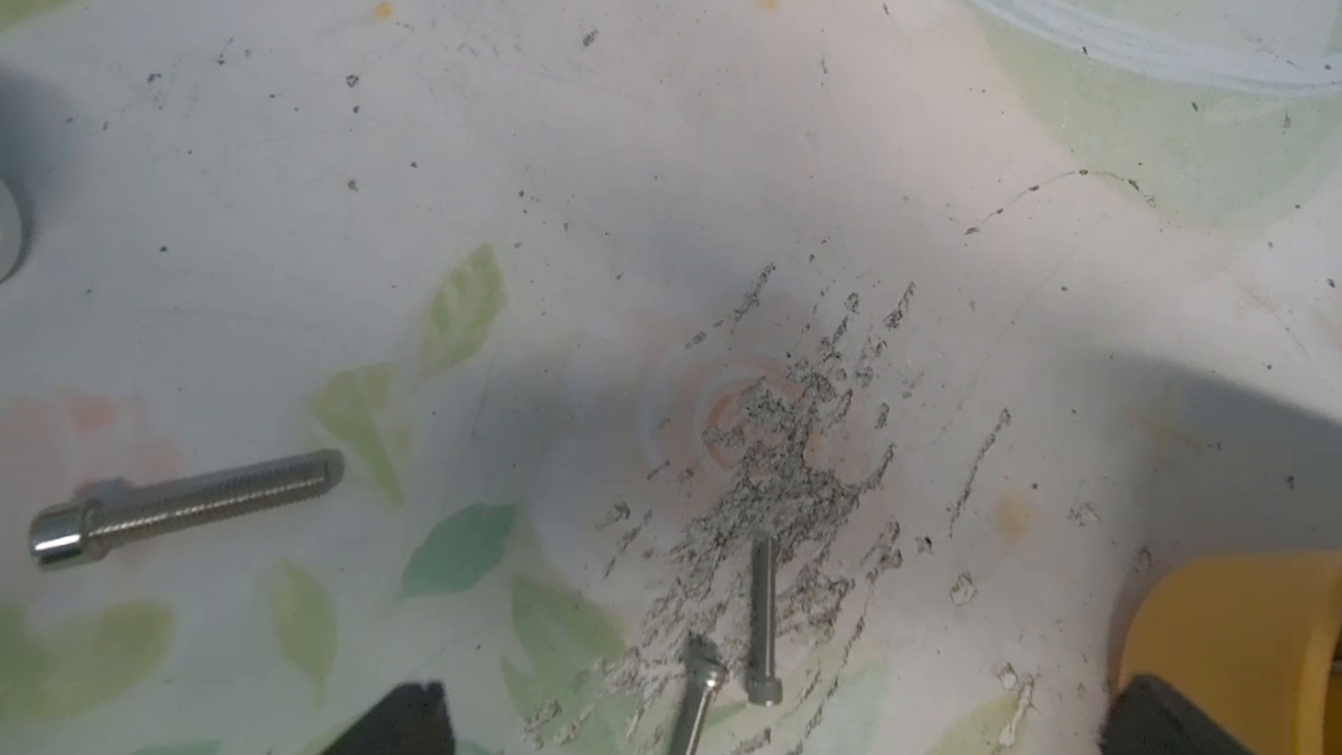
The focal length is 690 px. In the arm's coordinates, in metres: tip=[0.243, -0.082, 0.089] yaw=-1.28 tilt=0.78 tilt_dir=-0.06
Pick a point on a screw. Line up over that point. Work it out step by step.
Screw: at (77, 529)
Going straight down, the gripper lands at: (665, 600)
Error right in the image ≈ -0.120 m
Error up in the image ≈ 0.018 m
Image right, in the arm's axes = (cos(yaw), sin(yaw)) = (cos(-1.28), sin(-1.28)) = (0.287, -0.958)
Image up, in the arm's axes = (-sin(yaw), cos(yaw)) = (0.958, 0.287)
Move = error right * image right + error up * image up = -0.120 * (0.287, -0.958) + 0.018 * (0.958, 0.287) = (-0.017, 0.120) m
Goal = tip + move = (0.243, -0.082) + (-0.017, 0.120) = (0.226, 0.038) m
Length of the move = sqrt((-0.017)^2 + 0.120^2) = 0.121 m
Already lined up (within 0.02 m)? 0.121 >= 0.02, so no
